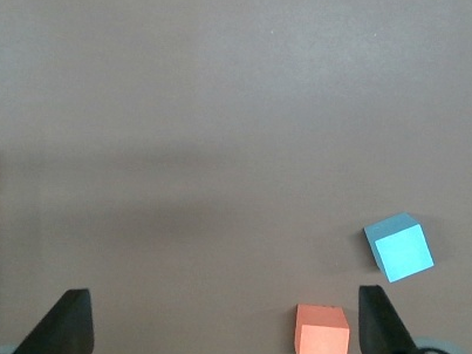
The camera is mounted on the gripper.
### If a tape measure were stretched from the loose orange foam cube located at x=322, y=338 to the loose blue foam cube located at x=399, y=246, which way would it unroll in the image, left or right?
Right.

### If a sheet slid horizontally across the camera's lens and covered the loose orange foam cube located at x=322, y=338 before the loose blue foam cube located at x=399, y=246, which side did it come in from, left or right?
Left.

